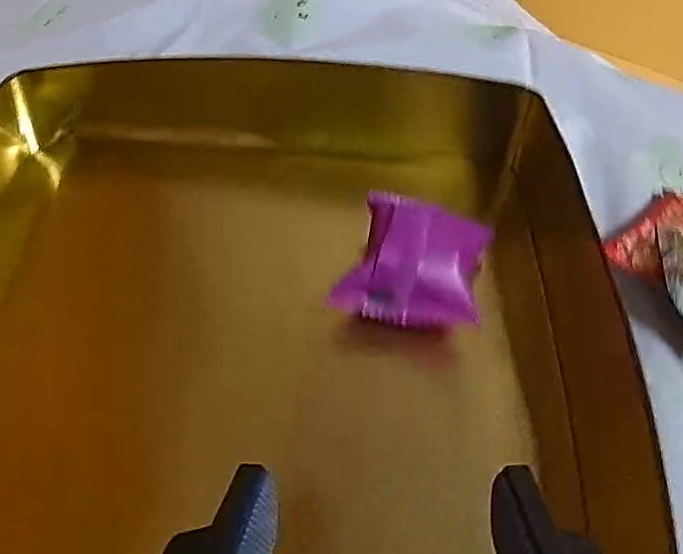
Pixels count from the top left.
i need the depth for point column 375, row 79
Answer in cm. Answer in a sentence.
=> Along the camera's viewing axis, point column 375, row 79 is 28.2 cm out.
i need the depth for point column 160, row 201
Answer in cm. Answer in a sentence.
=> Along the camera's viewing axis, point column 160, row 201 is 28.3 cm out.
i need the depth for point column 290, row 167
Answer in cm. Answer in a sentence.
=> Along the camera's viewing axis, point column 290, row 167 is 30.3 cm out.
i need the depth for point column 653, row 396
Answer in cm. Answer in a sentence.
=> Along the camera's viewing axis, point column 653, row 396 is 22.7 cm out.
i need the depth for point column 511, row 539
Answer in cm. Answer in a sentence.
=> Along the camera's viewing axis, point column 511, row 539 is 9.3 cm out.
